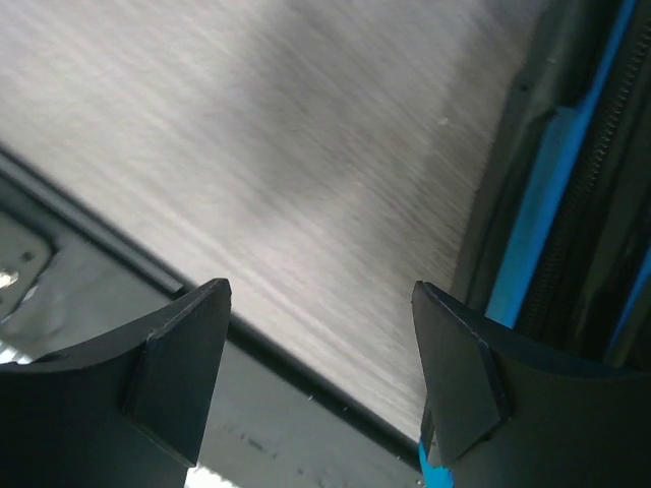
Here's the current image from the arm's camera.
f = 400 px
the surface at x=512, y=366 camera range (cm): 7.3
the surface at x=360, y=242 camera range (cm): 24.7
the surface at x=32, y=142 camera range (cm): 22.4
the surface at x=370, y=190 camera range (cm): 23.6
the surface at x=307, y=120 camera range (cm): 22.2
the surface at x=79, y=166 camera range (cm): 22.9
